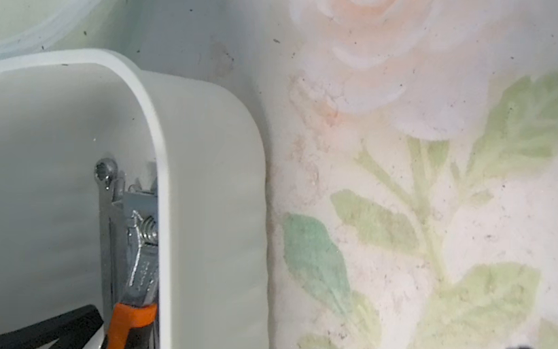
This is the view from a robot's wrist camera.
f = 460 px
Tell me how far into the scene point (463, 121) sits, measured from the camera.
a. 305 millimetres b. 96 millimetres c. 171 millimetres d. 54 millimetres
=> c.
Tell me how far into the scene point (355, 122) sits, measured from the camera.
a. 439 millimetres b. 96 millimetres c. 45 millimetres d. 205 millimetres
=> d.
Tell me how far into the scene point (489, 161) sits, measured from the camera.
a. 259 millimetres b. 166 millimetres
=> b.
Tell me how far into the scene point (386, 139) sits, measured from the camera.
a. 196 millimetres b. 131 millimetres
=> a.
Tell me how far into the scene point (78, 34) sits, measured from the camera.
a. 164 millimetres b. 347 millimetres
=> b.
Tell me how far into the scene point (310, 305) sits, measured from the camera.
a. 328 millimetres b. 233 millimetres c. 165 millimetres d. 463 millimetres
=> b.
